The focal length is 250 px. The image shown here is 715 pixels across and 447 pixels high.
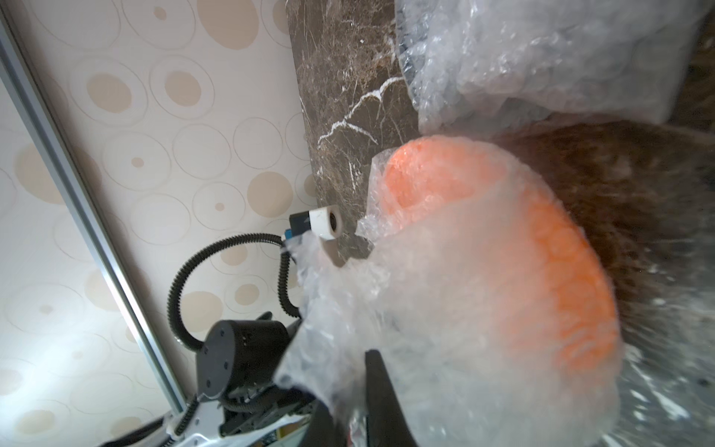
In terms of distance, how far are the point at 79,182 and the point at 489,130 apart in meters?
0.645

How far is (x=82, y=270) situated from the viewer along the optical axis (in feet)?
1.612

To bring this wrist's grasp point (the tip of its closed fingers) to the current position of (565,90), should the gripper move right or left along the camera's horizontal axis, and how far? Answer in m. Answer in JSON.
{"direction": "right", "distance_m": 0.080}

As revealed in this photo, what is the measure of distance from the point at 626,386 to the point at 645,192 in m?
0.092

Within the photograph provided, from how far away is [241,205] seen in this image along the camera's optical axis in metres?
0.581

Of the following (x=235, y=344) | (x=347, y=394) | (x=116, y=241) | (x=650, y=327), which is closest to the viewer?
(x=347, y=394)

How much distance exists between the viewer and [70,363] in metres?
0.525

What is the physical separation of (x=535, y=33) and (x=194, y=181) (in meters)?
0.597

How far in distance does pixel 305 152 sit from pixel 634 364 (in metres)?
0.598

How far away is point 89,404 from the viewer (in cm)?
56.1

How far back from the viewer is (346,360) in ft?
0.299

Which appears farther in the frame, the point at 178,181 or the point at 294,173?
the point at 294,173

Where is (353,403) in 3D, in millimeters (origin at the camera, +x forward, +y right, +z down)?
(74, -1, 50)

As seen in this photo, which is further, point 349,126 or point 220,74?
point 220,74

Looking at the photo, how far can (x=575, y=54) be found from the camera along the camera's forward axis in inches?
3.52

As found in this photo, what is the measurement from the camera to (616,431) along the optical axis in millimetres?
132

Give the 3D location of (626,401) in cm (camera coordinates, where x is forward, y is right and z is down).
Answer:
(12.6, 13.6, 8.4)

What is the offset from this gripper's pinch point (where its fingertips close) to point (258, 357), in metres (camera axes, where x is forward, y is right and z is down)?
(0.124, -0.086, 0.059)

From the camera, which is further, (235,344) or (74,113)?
(74,113)

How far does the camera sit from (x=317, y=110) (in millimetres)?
435

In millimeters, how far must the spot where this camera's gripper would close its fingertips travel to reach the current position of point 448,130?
131

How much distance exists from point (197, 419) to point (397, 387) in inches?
12.31

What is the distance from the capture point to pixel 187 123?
0.499 metres

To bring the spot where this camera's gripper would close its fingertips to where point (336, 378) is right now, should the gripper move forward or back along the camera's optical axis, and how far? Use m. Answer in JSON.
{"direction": "back", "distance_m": 0.018}

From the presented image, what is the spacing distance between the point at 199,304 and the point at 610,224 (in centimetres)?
71.3

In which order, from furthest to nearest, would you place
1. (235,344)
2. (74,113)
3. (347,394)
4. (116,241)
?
1. (116,241)
2. (74,113)
3. (235,344)
4. (347,394)

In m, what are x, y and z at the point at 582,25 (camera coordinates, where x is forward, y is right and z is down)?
(0.086, 0.078, -0.063)
